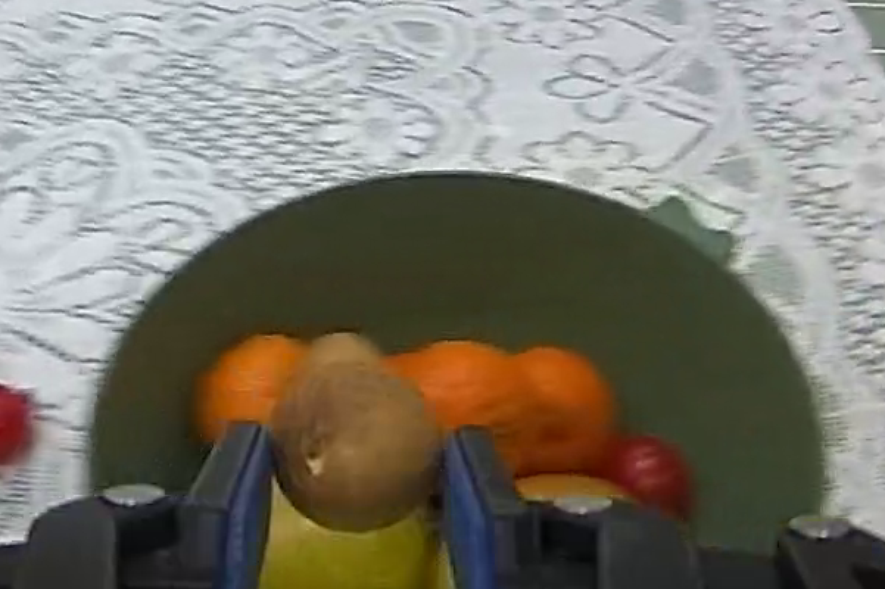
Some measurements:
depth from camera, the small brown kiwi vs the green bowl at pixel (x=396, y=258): closer
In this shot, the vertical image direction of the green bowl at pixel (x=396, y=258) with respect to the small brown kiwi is up.
